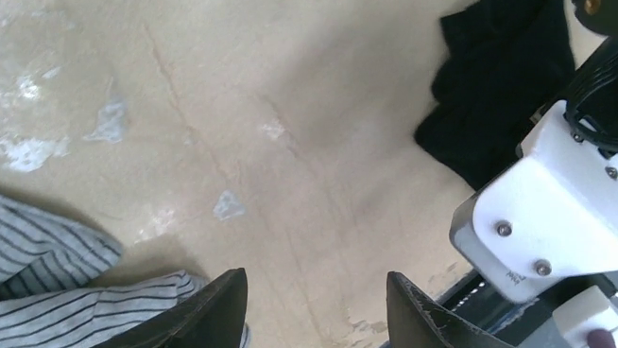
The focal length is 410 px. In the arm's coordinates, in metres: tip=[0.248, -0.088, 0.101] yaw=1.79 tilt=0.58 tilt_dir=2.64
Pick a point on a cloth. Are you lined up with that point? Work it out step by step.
Cloth: pixel (506, 69)
Spot straight below the gripper: (255, 190)
Error right in the image ≈ 0.157 m
Error up in the image ≈ 0.061 m
Image right, in the arm's axes = (cos(yaw), sin(yaw)) = (cos(1.79), sin(1.79)) = (-0.217, 0.976)
Image up, in the arm's axes = (-sin(yaw), cos(yaw)) = (-0.976, -0.217)
Move = error right · image right + error up · image up = 0.157 · (-0.217, 0.976) + 0.061 · (-0.976, -0.217) = (-0.094, 0.140) m
Target = tip + move = (0.248, -0.088) + (-0.094, 0.140) = (0.154, 0.052) m
Length of the move = √((-0.094)² + 0.140²) = 0.169 m
Lined up (within 0.02 m)? 0.169 ≥ 0.02, so no
